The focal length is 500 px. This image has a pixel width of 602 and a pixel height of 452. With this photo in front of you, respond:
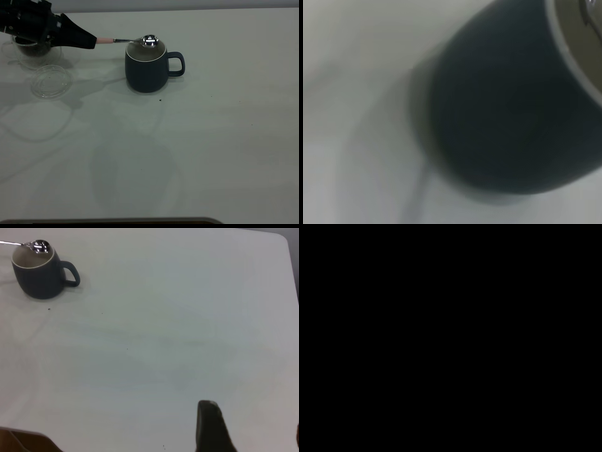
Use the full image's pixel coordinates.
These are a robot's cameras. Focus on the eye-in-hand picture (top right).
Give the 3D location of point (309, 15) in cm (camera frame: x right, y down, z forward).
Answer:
(-6.7, -4.6, 24.2)

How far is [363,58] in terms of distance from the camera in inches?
9.83

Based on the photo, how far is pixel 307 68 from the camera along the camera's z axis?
231mm

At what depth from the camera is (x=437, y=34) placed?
282mm

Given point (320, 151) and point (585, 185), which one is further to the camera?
point (585, 185)

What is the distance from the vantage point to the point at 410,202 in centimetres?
23.2

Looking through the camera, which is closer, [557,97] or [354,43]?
[557,97]

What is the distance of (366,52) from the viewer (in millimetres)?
251

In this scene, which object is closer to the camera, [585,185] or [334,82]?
[334,82]

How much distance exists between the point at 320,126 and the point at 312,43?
4.1 centimetres

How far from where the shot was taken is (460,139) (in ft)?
0.771

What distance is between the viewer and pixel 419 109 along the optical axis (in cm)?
25.5

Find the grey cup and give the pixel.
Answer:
[521, 99]

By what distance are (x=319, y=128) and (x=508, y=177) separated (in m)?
0.088

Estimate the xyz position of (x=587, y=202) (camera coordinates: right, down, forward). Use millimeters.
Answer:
(79, 53, 293)

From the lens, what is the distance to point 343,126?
0.751ft

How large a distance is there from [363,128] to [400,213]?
0.043 meters

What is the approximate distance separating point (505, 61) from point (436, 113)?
5.8cm
